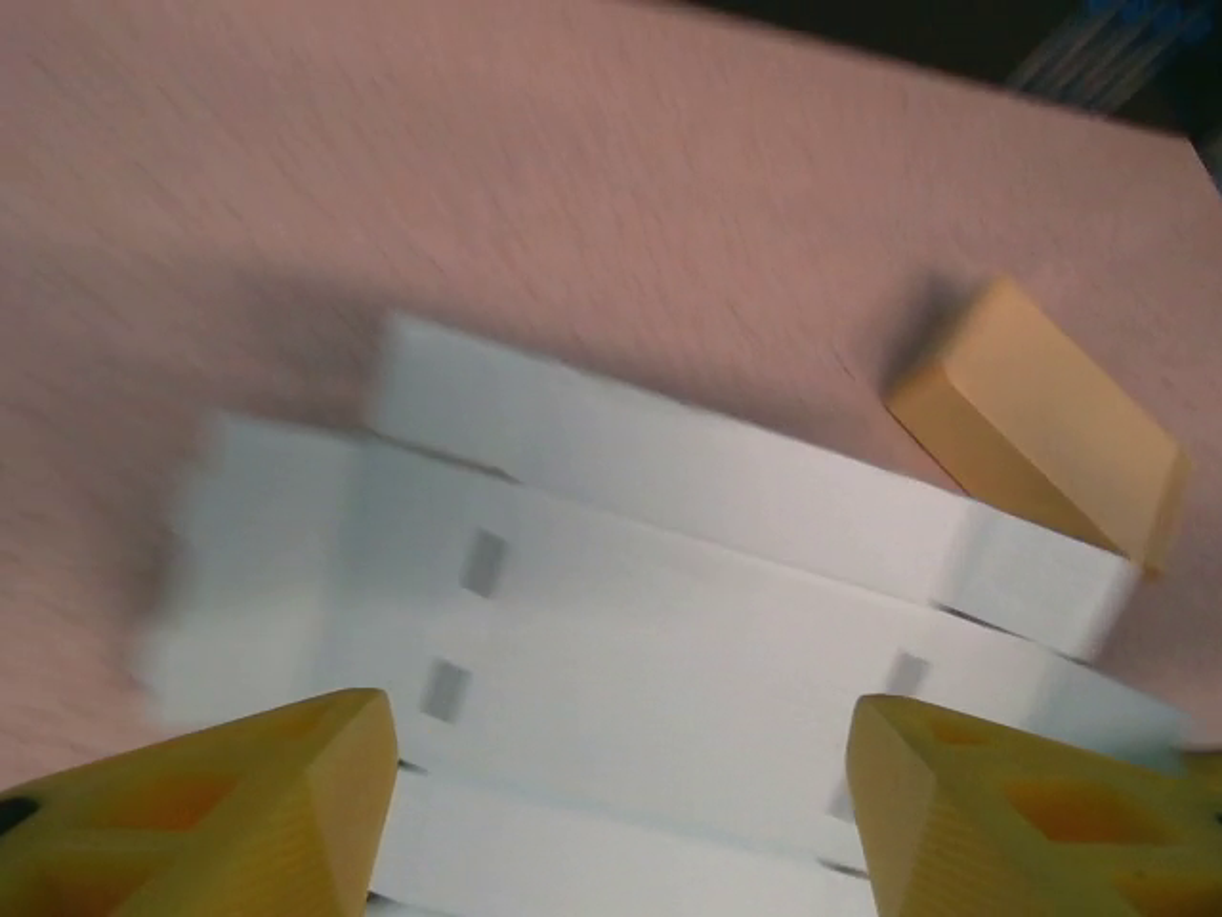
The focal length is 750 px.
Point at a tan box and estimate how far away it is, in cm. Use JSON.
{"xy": [1016, 411], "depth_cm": 38.0}
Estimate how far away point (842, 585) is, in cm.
23.1
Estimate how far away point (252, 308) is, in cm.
29.8
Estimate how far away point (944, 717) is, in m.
0.08
